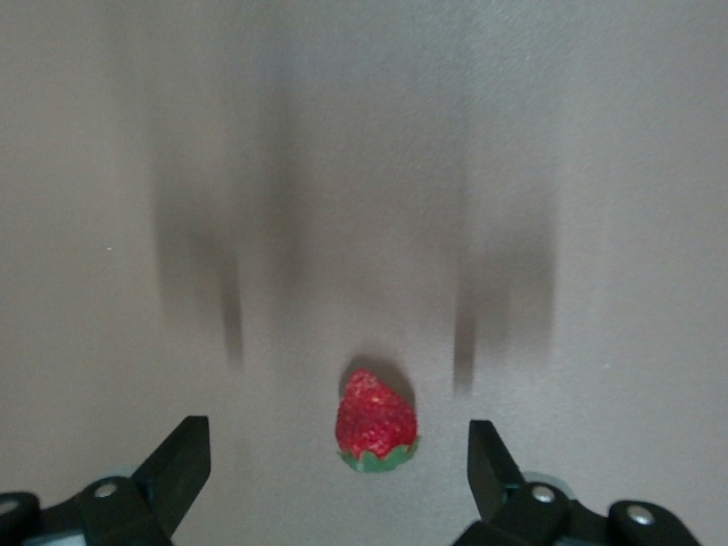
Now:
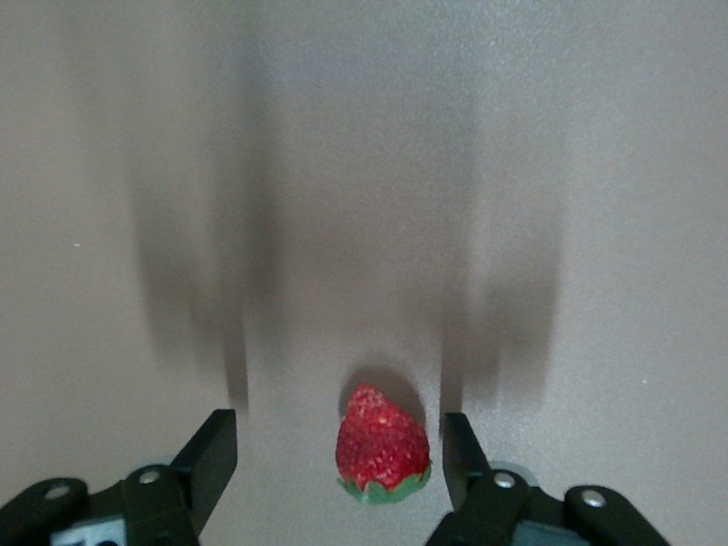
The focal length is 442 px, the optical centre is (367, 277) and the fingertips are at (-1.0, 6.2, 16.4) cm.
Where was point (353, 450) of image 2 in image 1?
[350, 425]
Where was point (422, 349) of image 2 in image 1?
[411, 339]
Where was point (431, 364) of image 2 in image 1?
[419, 351]
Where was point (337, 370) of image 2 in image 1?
[337, 356]
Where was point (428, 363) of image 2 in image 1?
[416, 351]
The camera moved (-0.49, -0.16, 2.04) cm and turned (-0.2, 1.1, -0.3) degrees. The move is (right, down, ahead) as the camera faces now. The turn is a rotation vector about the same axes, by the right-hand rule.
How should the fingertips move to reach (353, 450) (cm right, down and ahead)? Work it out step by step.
In image 1: (350, 425)
Lens distortion: small
Corrected for the turn = (350, 425) rotated by (0.2, -1.1, 0.3) degrees = (341, 423)
Parallax in y = 423 − 450 = -27 px
Pixels from centre = 423 − 277 = 146 px
Depth = (focal length × move down − pixels from centre × move ahead) ÷ parallax = (442 × (-0.16) − 146 × 2.04) ÷ (-27) = (-70.72 − 297.84) ÷ (-27) = -368.56 ÷ (-27) = 13.7 cm
Right of the camera = (x − centre x) × depth ÷ focal length = (353 − 367) × 13.7 ÷ 442 = -0.4 cm
Down from the camera = (y − centre y) × depth ÷ focal length = (450 − 277) × 13.7 ÷ 442 = 5.4 cm
From the fingertips = (right, down, depth) − fingertips = (-0.4, 5.4, 13.7) − (-1.0, 6.2, 16.4) = (0.6, -0.8, -2.7) cm
Between the fingers? maybe
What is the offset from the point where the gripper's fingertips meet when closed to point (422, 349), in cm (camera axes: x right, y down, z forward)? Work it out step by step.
In image 1: (411, 339)
Lens distortion: small
Corrected for the turn = (411, 339) rotated by (0.2, -1.1, 0.3) degrees = (402, 338)
Parallax in x = 402 − 422 = -20 px
Pixels from centre = 402 − 367 = 35 px
Depth = (focal length × move right − pixels from centre × move ahead) ÷ parallax = (442 × (-0.49) − 35 × 2.04) ÷ (-20) = (-216.58 − 71.4) ÷ (-20) = -287.98 ÷ (-20) = 14.4 cm
Right of the camera = (x − centre x) × depth ÷ focal length = (422 − 367) × 14.4 ÷ 442 = 1.8 cm
Down from the camera = (y − centre y) × depth ÷ focal length = (349 − 277) × 14.4 ÷ 442 = 2.3 cm
From the fingertips = (right, down, depth) − fingertips = (1.8, 2.3, 14.4) − (-1.0, 6.2, 16.4) = (2.8, -3.9, -2.0) cm
Between the fingers? no
